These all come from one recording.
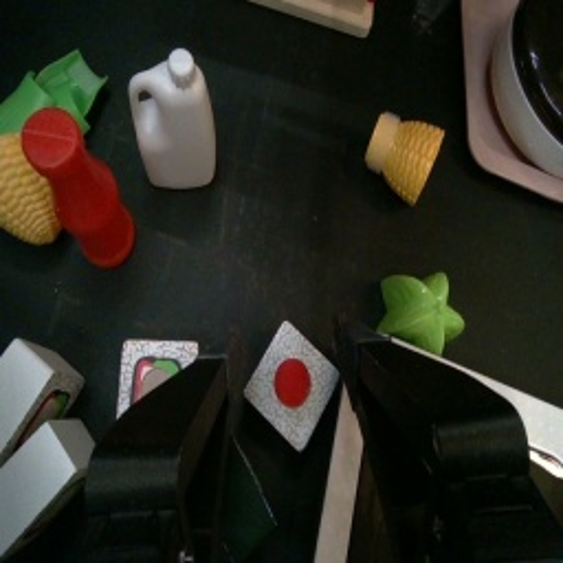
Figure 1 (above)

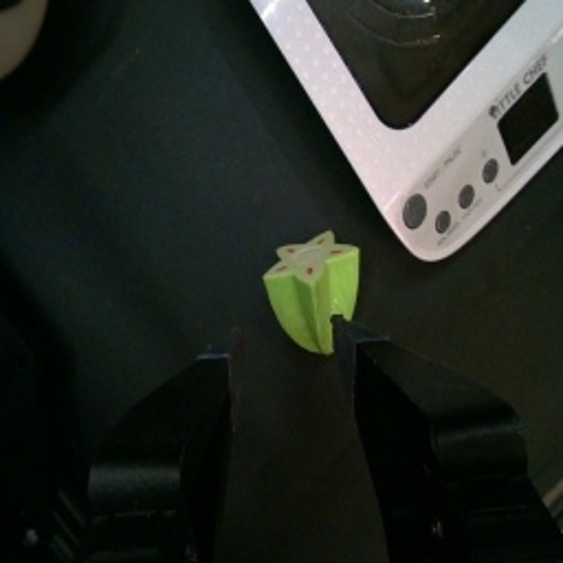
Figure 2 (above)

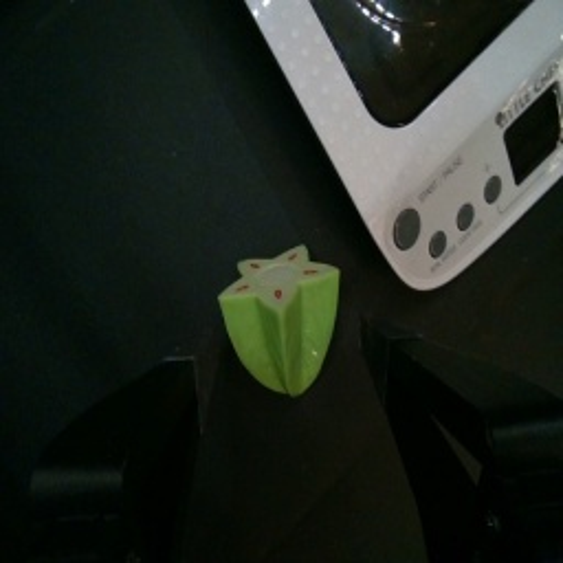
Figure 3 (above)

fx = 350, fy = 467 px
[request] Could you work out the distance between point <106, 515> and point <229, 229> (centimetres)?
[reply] 10.0 centimeters
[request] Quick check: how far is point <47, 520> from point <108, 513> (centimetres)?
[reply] 1.2 centimeters
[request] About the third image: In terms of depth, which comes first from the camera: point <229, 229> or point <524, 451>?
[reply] Point <524, 451>
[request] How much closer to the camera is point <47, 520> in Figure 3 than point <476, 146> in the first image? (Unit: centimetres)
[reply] 15.3 centimeters
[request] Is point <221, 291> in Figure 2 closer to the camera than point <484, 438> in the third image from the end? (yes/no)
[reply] No
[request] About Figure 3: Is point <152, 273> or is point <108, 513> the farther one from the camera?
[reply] Point <152, 273>
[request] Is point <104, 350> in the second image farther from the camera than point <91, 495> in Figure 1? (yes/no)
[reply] Yes
